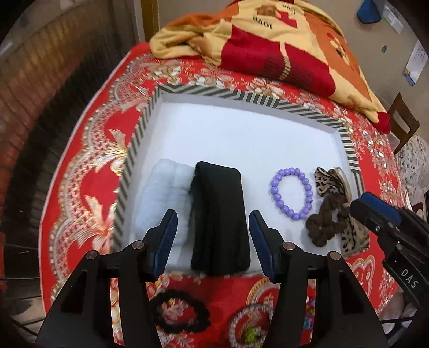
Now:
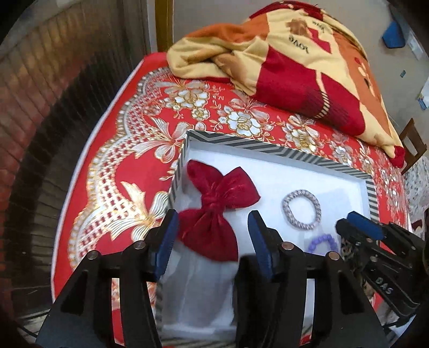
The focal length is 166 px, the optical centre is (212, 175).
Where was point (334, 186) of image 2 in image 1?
[300, 130]
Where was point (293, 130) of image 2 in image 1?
[257, 88]
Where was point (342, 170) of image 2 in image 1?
[306, 115]
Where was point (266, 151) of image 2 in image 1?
[223, 96]
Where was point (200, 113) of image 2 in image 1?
[174, 80]
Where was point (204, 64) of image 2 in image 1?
[180, 46]
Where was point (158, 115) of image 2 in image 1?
[141, 84]
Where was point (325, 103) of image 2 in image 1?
[286, 64]
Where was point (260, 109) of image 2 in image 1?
[226, 74]
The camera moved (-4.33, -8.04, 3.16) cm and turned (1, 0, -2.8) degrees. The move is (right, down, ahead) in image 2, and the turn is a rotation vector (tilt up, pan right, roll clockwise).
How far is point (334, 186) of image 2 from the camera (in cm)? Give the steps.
In image 1: (300, 130)
Lens distortion: too large to triangulate
Depth ≈ 21.2 cm
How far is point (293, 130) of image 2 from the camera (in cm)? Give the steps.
In image 1: (257, 88)
Lens distortion: too large to triangulate
Depth ≈ 24.5 cm
